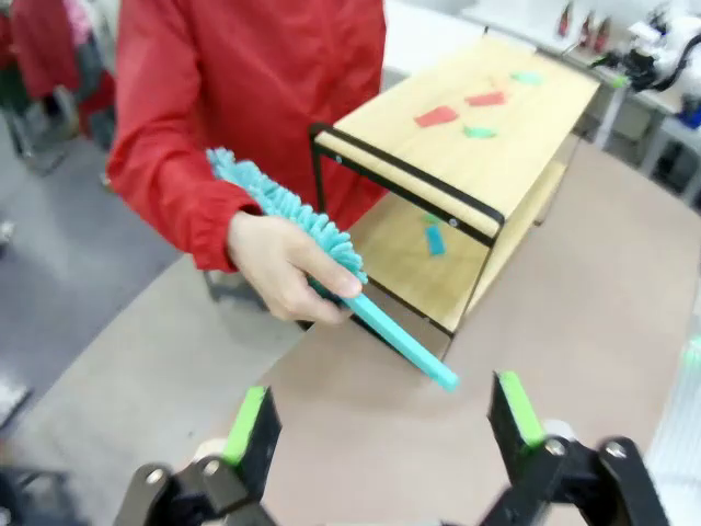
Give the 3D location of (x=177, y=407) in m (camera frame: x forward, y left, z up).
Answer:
(1.463, 0.736, -0.564)

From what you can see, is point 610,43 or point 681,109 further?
point 610,43

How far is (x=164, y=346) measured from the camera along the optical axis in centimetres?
160.8

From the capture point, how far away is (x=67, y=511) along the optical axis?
3.568 ft

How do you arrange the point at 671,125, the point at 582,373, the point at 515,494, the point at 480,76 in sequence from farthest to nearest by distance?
the point at 671,125 → the point at 582,373 → the point at 480,76 → the point at 515,494

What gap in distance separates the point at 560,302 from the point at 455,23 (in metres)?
1.31

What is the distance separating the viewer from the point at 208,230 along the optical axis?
1.116 ft

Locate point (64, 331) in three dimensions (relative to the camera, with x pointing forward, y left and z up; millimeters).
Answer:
(1625, 1491, -313)

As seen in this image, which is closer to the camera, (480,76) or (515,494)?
(515,494)

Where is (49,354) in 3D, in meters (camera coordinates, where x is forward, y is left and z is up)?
(1.558, 1.555, -0.427)

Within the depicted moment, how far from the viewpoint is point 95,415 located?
4.650 feet

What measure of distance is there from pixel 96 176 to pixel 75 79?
84.2cm

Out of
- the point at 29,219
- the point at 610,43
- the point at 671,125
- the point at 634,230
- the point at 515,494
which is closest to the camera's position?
the point at 515,494

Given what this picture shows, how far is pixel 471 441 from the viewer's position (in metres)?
0.53

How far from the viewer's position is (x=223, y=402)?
1478 millimetres

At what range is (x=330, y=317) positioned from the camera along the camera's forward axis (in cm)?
33.6

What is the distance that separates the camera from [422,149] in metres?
0.37

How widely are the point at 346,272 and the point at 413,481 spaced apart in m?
0.36

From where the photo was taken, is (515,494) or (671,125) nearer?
(515,494)

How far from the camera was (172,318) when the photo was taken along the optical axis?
168.1 cm

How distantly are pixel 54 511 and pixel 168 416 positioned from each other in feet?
2.36

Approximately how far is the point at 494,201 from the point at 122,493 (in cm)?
169.7

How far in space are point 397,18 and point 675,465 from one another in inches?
69.69
